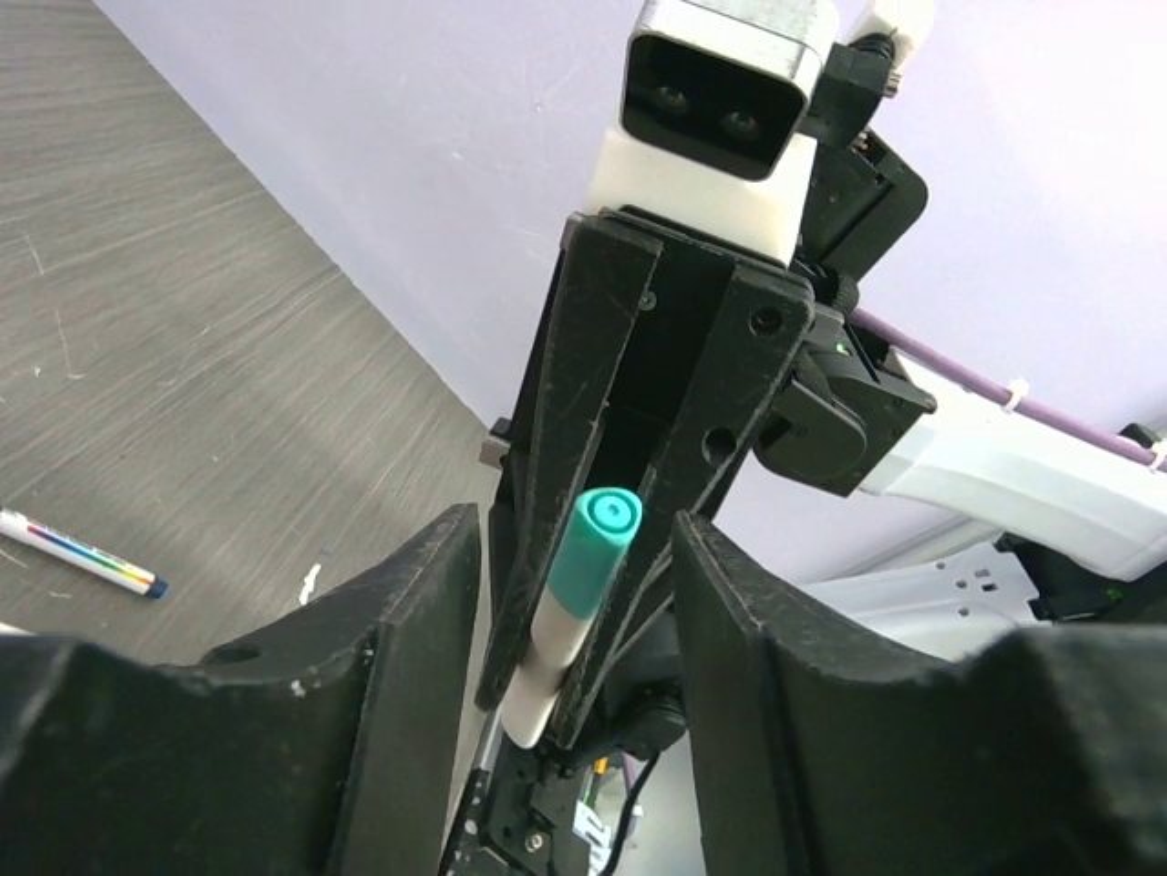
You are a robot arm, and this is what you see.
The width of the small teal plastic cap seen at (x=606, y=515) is 1.1 cm.
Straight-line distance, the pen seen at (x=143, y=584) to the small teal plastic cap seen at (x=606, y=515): 30.6 cm.
